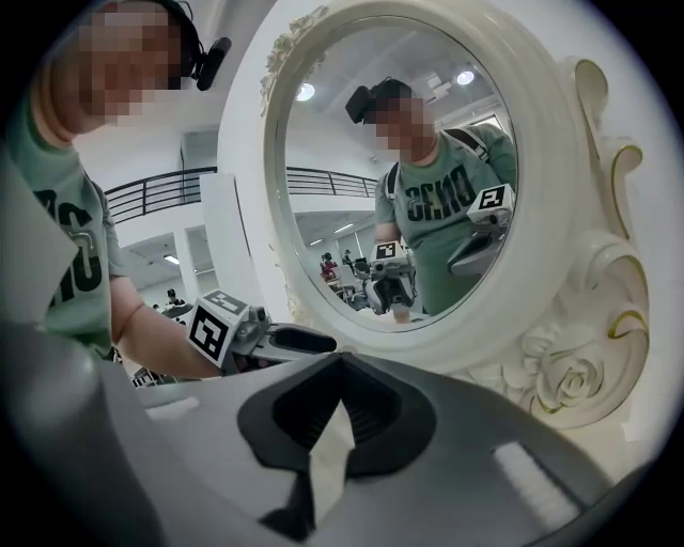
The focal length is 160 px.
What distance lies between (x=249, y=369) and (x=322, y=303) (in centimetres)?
20.8

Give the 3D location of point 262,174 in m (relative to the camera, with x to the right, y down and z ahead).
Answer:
(-0.215, -0.263, 0.372)

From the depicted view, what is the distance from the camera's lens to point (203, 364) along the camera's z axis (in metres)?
0.170

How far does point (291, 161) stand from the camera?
10.810 ft

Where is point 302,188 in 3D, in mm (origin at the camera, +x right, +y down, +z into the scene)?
(-940, -2009, 3578)

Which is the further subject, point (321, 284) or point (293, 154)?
point (293, 154)

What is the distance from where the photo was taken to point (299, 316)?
0.424 meters

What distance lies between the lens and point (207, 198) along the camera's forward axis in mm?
850

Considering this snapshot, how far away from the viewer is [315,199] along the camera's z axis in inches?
148.40

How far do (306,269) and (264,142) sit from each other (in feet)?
1.169

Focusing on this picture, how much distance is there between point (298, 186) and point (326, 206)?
33.27 inches

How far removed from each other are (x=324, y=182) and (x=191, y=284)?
3.717m

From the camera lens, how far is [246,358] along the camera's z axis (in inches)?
6.22

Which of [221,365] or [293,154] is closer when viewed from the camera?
[221,365]

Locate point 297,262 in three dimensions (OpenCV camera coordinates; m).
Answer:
(-0.113, -0.025, 0.403)

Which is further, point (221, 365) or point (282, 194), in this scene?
point (282, 194)

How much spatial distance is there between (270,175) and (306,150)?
4110 millimetres

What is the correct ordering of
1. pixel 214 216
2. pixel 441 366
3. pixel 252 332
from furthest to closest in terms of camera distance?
pixel 214 216 → pixel 252 332 → pixel 441 366

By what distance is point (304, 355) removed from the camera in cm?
18.1

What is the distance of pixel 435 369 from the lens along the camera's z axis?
154 millimetres

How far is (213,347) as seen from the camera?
15.2cm

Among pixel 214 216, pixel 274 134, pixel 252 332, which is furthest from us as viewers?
pixel 214 216

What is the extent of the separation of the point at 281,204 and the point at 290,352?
1.207ft
